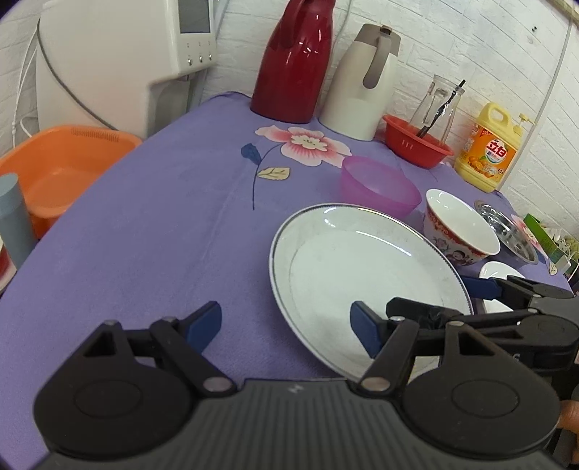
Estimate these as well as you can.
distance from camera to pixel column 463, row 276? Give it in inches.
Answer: Around 8.5 inches
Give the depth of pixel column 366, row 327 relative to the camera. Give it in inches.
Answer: Around 4.8 inches
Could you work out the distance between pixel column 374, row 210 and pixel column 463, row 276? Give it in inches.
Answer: Around 4.2 inches
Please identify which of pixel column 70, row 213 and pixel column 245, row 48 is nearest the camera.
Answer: Pixel column 70, row 213
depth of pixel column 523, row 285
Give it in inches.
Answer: Around 6.8 inches
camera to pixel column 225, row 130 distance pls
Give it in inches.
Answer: Around 14.8 inches
